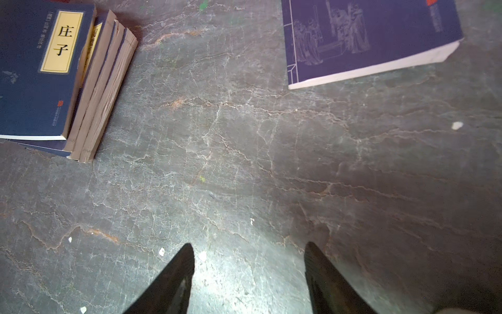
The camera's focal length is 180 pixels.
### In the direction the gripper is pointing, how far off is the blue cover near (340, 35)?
Around 14 centimeters to go.

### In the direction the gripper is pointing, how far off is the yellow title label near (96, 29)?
Around 21 centimeters to go.

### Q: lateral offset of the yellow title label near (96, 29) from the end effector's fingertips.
It's 20 centimeters left.

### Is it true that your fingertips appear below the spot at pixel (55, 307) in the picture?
No.

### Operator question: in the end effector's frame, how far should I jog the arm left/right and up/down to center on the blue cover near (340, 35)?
It's 9 centimeters right and 11 centimeters up in the gripper's frame.

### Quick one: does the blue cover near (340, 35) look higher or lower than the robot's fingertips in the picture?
The blue cover near (340, 35) is higher in the picture.

